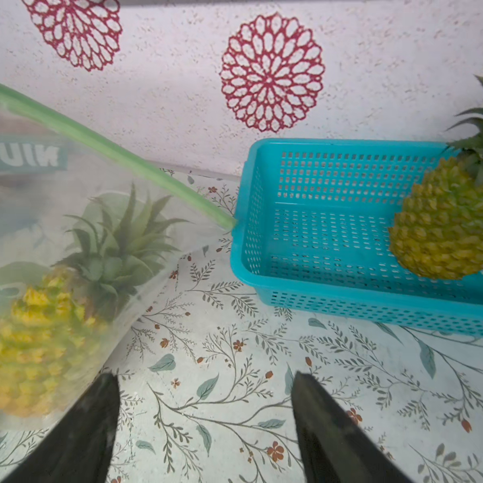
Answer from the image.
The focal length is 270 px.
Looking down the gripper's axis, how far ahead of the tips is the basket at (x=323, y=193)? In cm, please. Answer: 38.9 cm along the approach axis.
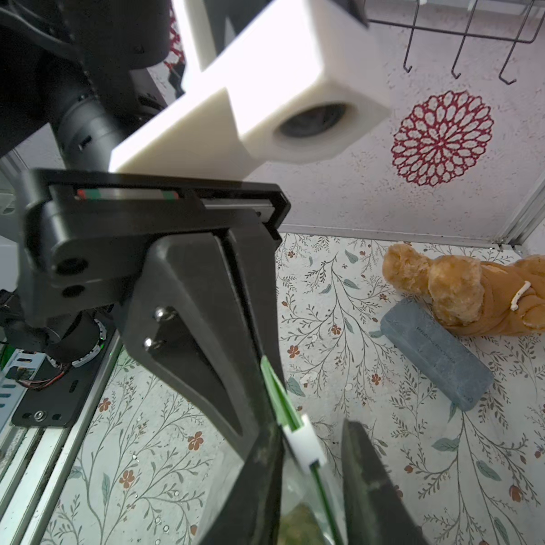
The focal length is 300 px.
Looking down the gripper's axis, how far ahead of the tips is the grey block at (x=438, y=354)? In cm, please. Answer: 28.2 cm along the approach axis.
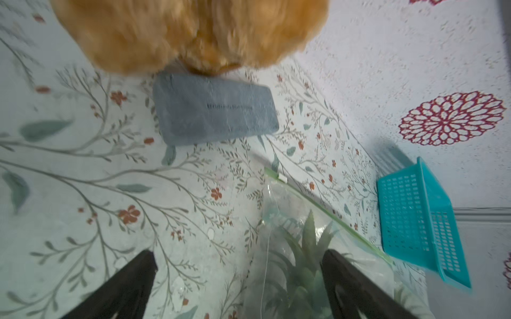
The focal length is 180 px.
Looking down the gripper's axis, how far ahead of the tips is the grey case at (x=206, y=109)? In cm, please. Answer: 13.7 cm along the approach axis.
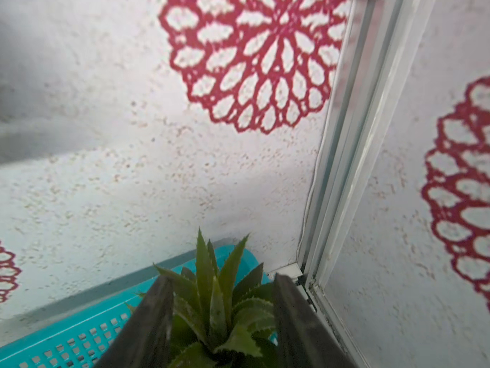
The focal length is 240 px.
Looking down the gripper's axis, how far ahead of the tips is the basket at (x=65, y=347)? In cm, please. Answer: 7.6 cm along the approach axis.
